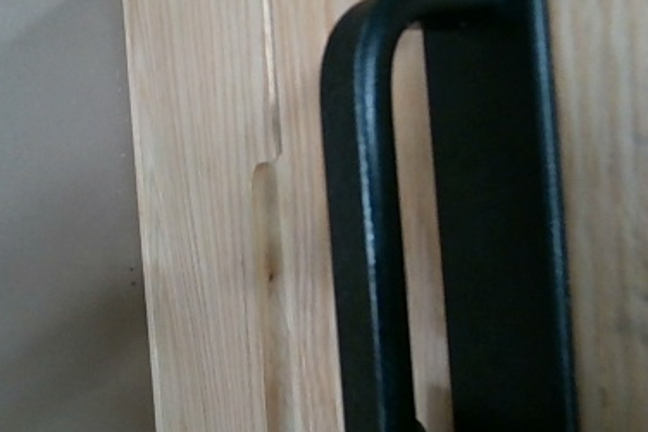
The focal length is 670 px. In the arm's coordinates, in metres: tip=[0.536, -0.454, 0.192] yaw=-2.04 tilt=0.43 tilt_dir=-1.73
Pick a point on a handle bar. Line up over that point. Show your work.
Handle bar: at (366, 276)
Going straight down, the gripper lands at: (54, 275)
Error right in the picture ≈ 0.005 m
Error up in the picture ≈ 0.041 m
Picture right, in the arm's axes = (cos(yaw), sin(yaw)) = (cos(-2.04), sin(-2.04)) = (-0.452, -0.892)
Picture up, in the arm's axes = (-sin(yaw), cos(yaw)) = (0.892, -0.452)
Move = error right × picture right + error up × picture up = 0.005 × (-0.452, -0.892) + 0.041 × (0.892, -0.452) = (0.034, -0.023) m
New position = tip + move = (0.536, -0.454) + (0.034, -0.023) = (0.570, -0.477) m
Distance to move = √(0.034² + (-0.023)²) = 0.041 m
Already lined up (within 0.02 m)? 0.041 ≥ 0.02, so no
